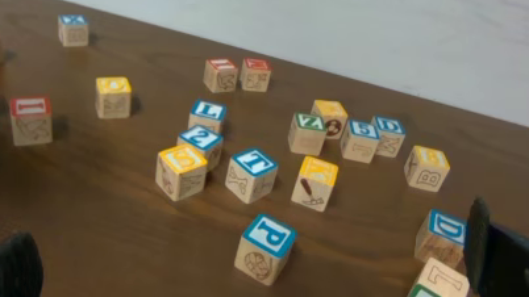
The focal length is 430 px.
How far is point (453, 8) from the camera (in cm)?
54.8
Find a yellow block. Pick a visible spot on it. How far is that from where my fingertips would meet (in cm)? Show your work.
Where the fingertips would meet: pixel (247, 269), depth ~ 9.5 cm
Yellow block: pixel (321, 171), depth ~ 36.2 cm
Forward = object depth - fingertip depth = 36.2 - 9.5 = 26.7 cm
Right of the fingertips ~ 6.2 cm
Down from the fingertips ~ 1.5 cm
Total distance = sqrt(forward**2 + right**2 + down**2) = sqrt(26.7**2 + 6.2**2 + 1.5**2) = 27.5 cm
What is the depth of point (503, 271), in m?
0.084
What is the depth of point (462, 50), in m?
0.570
